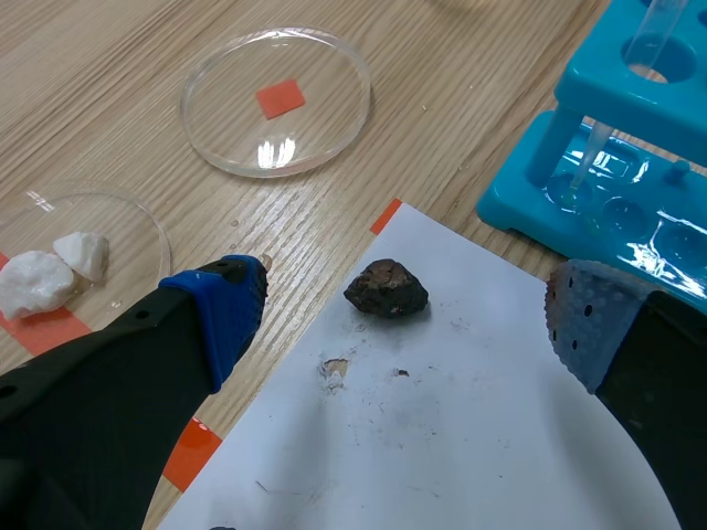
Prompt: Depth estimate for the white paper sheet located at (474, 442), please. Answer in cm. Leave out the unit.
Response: 14.4

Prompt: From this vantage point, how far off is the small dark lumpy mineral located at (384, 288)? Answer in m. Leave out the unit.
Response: 0.146

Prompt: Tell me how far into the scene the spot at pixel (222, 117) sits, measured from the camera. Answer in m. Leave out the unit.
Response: 0.208

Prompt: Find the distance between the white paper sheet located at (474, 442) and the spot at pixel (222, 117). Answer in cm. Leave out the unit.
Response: 17.9

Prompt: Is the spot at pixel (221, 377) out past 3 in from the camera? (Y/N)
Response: Y

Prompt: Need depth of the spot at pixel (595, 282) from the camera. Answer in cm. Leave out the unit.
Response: 9.4

